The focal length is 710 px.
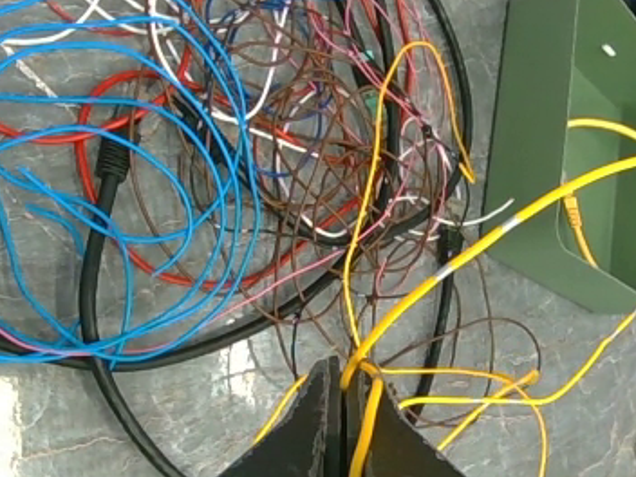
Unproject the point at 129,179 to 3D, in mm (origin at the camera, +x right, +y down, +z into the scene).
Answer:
(-79, -24, 305)

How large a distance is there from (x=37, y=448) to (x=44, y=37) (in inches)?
6.33

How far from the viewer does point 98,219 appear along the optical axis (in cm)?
28.5

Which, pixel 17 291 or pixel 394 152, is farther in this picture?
pixel 394 152

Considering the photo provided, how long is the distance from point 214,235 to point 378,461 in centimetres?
24.9

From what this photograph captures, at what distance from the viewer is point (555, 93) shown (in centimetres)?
45.7

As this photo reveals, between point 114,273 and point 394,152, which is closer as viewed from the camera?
point 114,273

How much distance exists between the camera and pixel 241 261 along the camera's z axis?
337 mm

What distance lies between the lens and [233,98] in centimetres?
33.4

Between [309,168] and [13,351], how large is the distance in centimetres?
17.0

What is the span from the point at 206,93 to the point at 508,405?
295 mm

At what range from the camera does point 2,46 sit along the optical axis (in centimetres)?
27.8

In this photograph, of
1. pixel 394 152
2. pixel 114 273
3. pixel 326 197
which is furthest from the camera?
pixel 394 152

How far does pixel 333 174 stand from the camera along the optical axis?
377mm

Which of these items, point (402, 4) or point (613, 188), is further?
point (613, 188)

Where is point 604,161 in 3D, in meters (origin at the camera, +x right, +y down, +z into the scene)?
(0.244, -0.065, 0.596)

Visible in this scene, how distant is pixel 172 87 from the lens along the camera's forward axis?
1.014 feet

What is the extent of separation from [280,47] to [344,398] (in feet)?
0.89

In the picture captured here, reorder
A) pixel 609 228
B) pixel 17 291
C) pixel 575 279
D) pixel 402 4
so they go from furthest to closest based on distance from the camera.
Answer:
pixel 609 228 → pixel 575 279 → pixel 402 4 → pixel 17 291

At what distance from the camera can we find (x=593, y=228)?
574 millimetres

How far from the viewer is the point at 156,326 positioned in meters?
0.28

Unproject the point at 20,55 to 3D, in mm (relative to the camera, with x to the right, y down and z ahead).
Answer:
(-109, -67, 269)

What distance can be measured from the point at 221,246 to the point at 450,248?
0.17 metres
